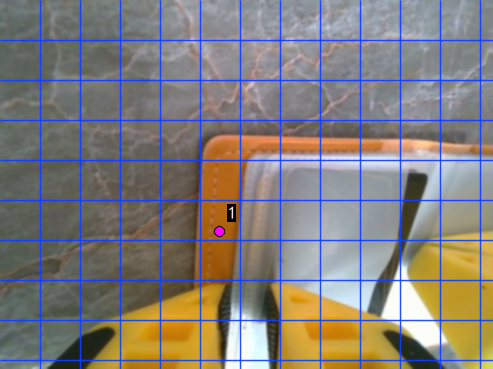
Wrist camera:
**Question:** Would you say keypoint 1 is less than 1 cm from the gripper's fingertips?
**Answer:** no

